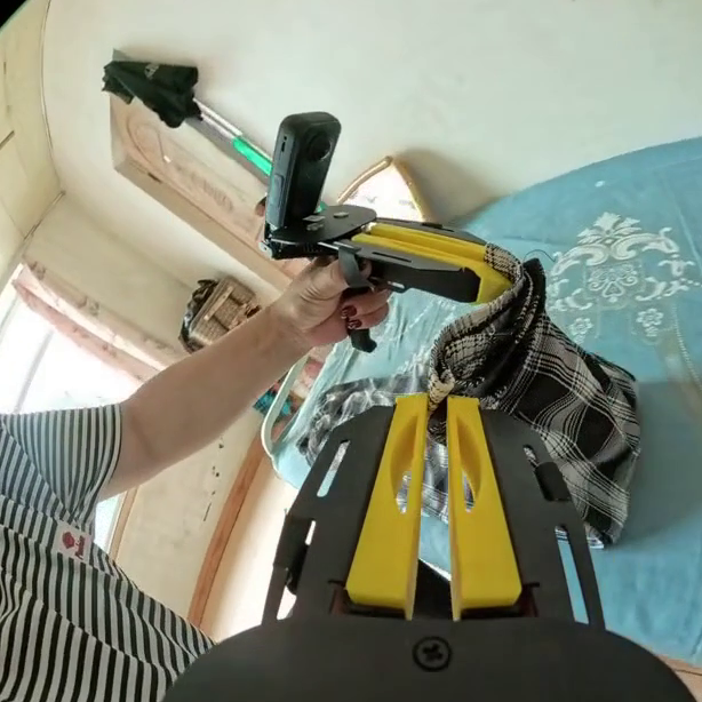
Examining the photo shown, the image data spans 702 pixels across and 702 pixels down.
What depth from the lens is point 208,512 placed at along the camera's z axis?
117.88 inches

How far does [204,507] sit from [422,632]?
365.3cm

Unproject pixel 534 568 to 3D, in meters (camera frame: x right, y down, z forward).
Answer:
(0.037, 0.045, 0.049)

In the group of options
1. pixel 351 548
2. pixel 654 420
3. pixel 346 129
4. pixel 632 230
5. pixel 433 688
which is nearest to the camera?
pixel 433 688

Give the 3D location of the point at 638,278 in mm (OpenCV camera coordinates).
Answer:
(466, -149, 394)

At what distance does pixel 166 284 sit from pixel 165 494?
2024 mm

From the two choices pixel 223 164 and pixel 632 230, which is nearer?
pixel 632 230

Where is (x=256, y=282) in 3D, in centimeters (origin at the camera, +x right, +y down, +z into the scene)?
(-73.4, -52.7, 248.6)

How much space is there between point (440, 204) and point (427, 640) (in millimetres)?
1273

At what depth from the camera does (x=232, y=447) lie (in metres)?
3.21

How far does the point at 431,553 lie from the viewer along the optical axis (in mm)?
411

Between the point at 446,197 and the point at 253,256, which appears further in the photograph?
the point at 253,256

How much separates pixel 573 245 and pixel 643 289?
0.23m

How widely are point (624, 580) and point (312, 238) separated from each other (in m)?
0.42

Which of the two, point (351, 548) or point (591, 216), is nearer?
point (351, 548)

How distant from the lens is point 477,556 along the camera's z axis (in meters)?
0.06

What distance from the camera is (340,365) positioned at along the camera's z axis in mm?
1169

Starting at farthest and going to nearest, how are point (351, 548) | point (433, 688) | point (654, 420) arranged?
point (654, 420), point (351, 548), point (433, 688)

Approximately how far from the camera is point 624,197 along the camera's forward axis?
1.666ft

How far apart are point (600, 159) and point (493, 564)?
3.458 ft

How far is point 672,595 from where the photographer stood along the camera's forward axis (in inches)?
5.33

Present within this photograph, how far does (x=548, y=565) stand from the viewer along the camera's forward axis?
1.91 inches

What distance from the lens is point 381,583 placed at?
55 millimetres
